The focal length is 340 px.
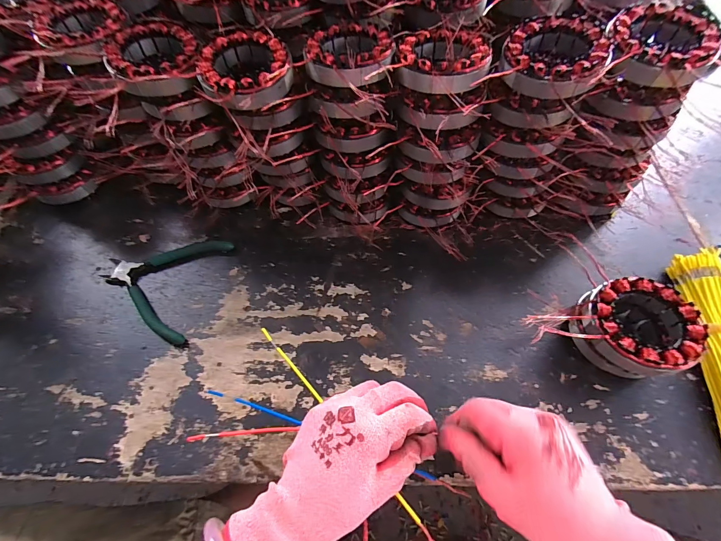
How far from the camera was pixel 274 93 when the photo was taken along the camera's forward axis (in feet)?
1.04

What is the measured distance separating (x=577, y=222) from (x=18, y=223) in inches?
28.49

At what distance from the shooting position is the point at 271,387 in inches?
13.21

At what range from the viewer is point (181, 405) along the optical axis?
33.0cm

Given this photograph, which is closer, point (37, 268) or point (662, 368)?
point (662, 368)

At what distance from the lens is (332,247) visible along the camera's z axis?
0.43m

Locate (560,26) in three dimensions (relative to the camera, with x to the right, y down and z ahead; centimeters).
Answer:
(18.4, -22.5, 31.1)

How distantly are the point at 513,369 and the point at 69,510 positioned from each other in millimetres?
494

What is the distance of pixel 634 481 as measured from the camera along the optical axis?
0.28 m

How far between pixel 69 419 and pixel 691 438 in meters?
0.56

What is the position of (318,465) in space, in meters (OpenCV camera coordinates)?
(-0.029, 0.132, 0.229)

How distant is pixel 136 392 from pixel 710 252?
623mm

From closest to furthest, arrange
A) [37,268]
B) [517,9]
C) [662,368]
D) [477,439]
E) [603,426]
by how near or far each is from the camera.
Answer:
[477,439] < [662,368] < [603,426] < [517,9] < [37,268]

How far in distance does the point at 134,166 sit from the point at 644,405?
0.63 m

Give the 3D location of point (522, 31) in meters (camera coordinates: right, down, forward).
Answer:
(0.151, -0.223, 0.315)

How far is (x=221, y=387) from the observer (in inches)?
13.23

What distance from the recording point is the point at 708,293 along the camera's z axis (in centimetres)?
34.2

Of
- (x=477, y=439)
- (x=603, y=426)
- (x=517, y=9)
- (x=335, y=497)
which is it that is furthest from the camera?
(x=517, y=9)

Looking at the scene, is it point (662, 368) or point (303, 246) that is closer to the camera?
point (662, 368)

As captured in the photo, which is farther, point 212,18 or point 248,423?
point 212,18

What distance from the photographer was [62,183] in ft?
1.46

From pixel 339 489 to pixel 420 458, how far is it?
69 mm

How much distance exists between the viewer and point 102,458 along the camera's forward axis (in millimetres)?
305
